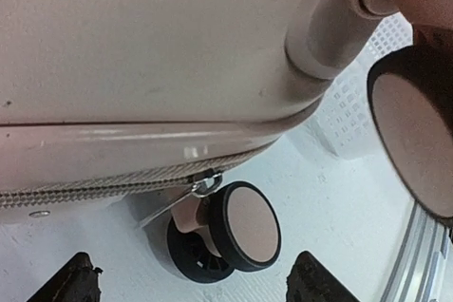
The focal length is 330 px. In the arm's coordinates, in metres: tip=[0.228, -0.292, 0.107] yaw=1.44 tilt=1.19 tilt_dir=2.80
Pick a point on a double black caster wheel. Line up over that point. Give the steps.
Double black caster wheel: at (241, 218)
Spot straight below the gripper: (112, 294)
Error right in the picture ≈ 0.054 m
Error up in the picture ≈ 0.042 m
Picture right, in the arm's axes = (cos(yaw), sin(yaw)) = (cos(1.44), sin(1.44)) = (0.130, 0.991)
Picture up, in the arm's axes = (-sin(yaw), cos(yaw)) = (-0.991, 0.130)
Move = error right × picture right + error up × picture up = 0.054 × (0.130, 0.991) + 0.042 × (-0.991, 0.130) = (-0.035, 0.059) m
Target = tip + move = (0.228, -0.292) + (-0.035, 0.059) = (0.193, -0.233) m
Length of the move = √((-0.035)² + 0.059²) = 0.069 m
Lined up before the move (within 0.02 m)? 0.069 ≥ 0.02, so no
